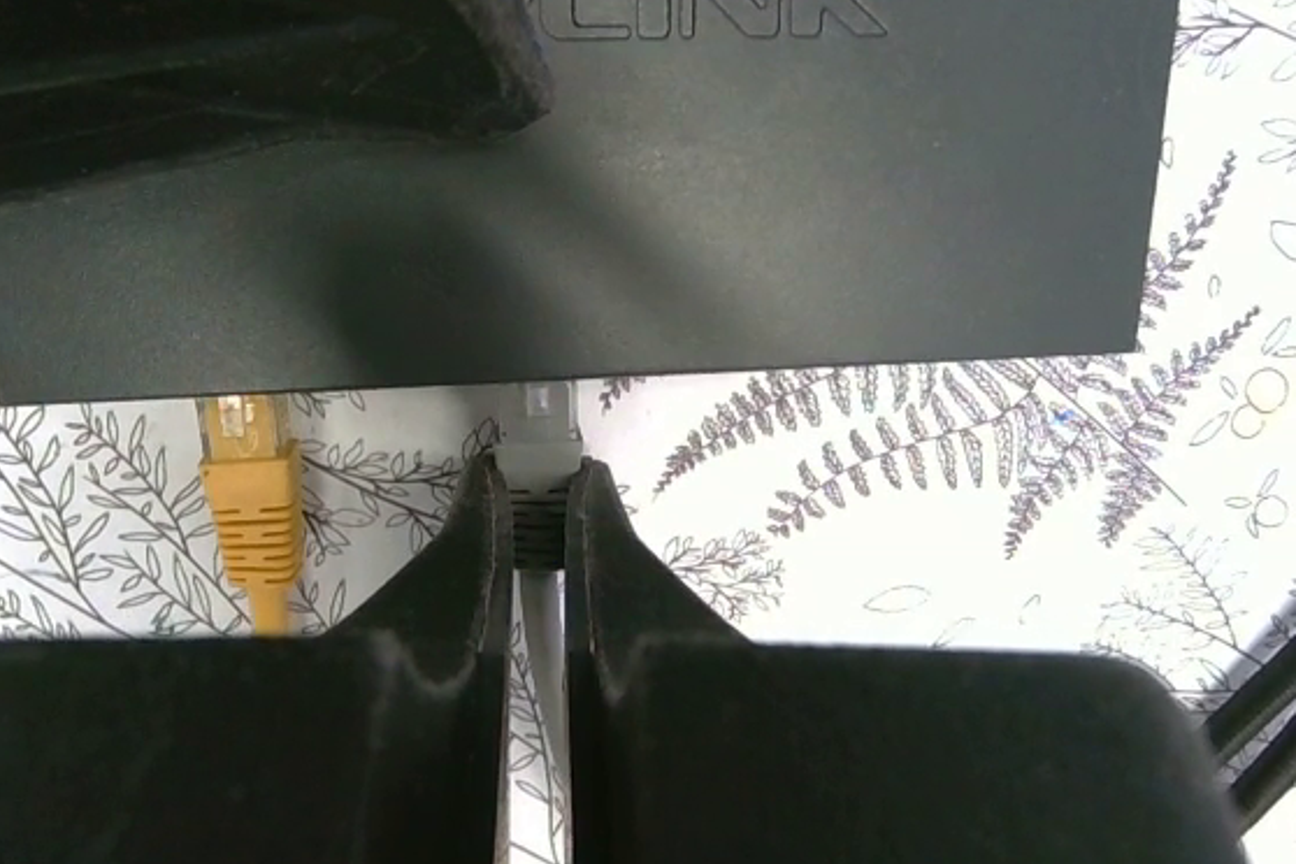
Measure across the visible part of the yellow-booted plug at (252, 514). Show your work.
Real span ≈ 1.2 cm
Edges: (215, 517), (298, 511)
Apparent span = √((298 - 215)² + (517 - 511)²) = 83 px
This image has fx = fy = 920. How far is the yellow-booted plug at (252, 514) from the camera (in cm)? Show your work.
Distance from the camera = focal length · real span / apparent span = 920 · 1.2 / 83 = 13.3 cm
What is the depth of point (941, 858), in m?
0.030
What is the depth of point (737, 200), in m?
0.114
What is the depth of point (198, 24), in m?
0.062
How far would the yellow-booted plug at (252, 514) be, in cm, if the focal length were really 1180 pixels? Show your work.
Distance from the camera = focal length · real span / apparent span = 1180 · 1.2 / 83 = 17.1 cm
